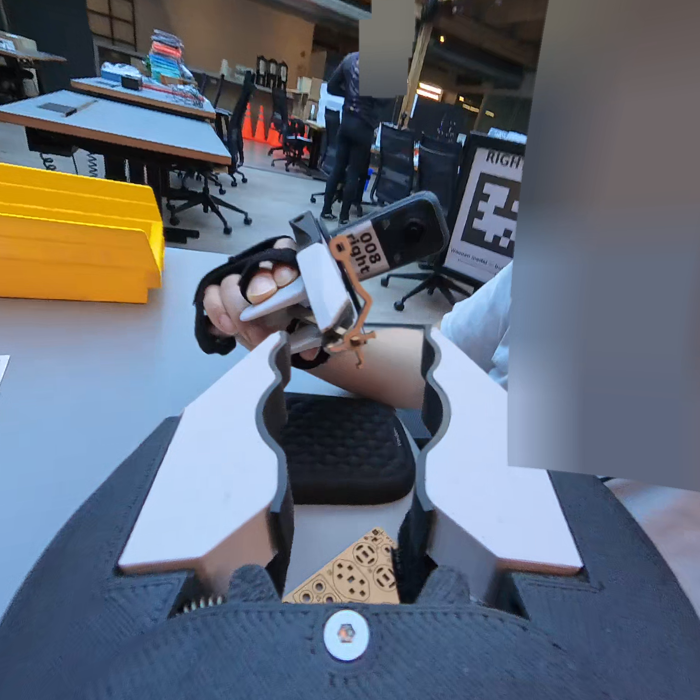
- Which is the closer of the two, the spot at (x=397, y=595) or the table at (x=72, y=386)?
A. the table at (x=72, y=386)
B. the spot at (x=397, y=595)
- B
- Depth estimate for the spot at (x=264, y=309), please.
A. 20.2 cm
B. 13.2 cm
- A
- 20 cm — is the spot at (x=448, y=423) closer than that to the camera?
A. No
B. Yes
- B
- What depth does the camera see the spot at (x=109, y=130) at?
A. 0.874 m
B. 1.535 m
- B
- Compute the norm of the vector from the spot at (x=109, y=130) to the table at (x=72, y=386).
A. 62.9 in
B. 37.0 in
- A
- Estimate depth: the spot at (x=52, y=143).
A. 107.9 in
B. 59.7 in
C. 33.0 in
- B
